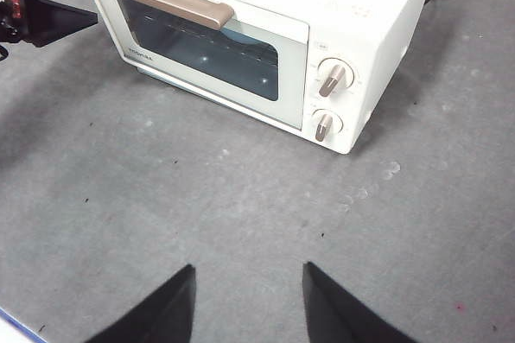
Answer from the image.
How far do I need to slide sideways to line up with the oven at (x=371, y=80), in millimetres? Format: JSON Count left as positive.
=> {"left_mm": -118}
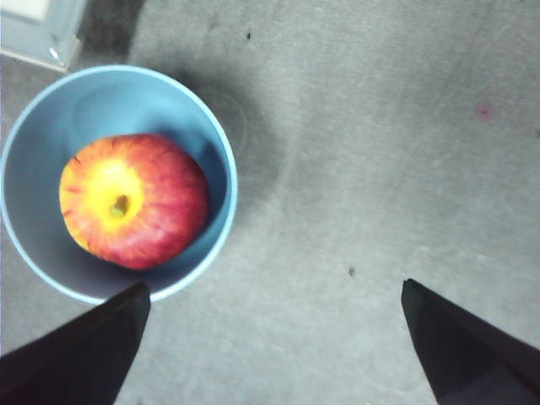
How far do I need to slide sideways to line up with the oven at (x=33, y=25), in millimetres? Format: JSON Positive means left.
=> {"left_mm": 147}
